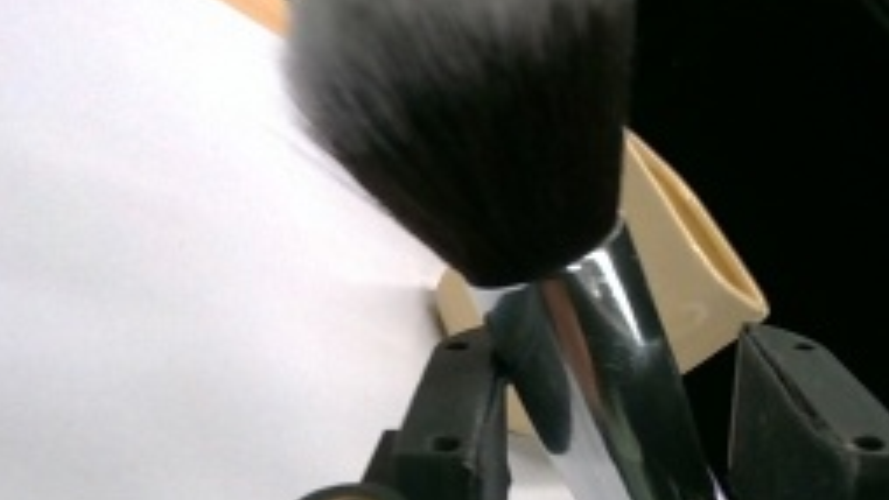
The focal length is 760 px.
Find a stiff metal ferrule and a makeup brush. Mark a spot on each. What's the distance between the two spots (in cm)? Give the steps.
Stiff metal ferrule: pixel (575, 323), depth ≈ 8.2 cm
Makeup brush: pixel (460, 36), depth ≈ 6.6 cm
Offset across the image ≈ 2.7 cm
Depth offset = 8.2 − 6.6 = 1.6 cm
Distance = √(offset across the image² + depth offset²) = √(2.7² + 1.6²) = 3.1 cm
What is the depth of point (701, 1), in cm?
114.6
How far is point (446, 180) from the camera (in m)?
0.072
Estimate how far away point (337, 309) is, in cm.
26.9
